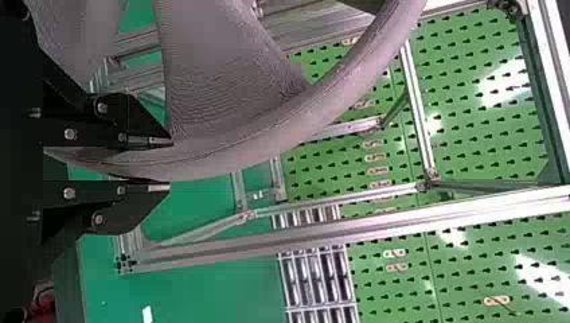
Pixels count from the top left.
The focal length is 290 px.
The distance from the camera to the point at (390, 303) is 1.036 m.
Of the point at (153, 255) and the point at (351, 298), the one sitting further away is the point at (351, 298).
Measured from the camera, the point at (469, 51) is 1.026 m away.
